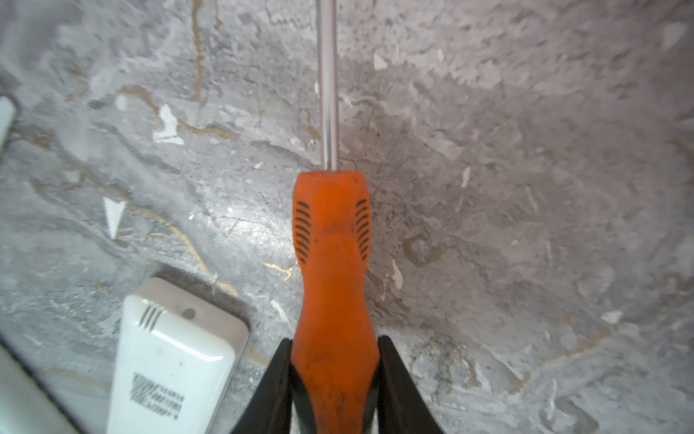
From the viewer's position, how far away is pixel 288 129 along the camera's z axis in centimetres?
8.5

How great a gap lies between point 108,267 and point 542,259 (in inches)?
7.33

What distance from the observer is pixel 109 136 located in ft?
0.31

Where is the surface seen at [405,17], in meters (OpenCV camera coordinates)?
(0.022, -0.054, 0.071)

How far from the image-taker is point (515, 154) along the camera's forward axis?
0.255 feet

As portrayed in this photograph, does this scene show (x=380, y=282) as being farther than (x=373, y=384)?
Yes

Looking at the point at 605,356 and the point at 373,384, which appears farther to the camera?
the point at 605,356

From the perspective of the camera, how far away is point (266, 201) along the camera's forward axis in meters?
0.10

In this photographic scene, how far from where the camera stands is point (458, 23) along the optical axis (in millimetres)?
69

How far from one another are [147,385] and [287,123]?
12.8cm

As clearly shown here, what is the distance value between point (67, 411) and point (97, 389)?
4.3cm

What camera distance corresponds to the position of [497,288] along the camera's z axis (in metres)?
0.09

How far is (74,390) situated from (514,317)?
25.2cm

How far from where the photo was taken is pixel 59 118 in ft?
0.31

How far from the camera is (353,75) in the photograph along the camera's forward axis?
77 millimetres

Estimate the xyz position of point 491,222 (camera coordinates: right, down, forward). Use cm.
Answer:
(5.7, 0.3, 8.5)

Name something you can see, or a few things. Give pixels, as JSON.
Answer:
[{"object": "orange-handled screwdriver", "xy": [334, 263]}]

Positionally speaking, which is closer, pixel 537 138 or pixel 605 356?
pixel 537 138
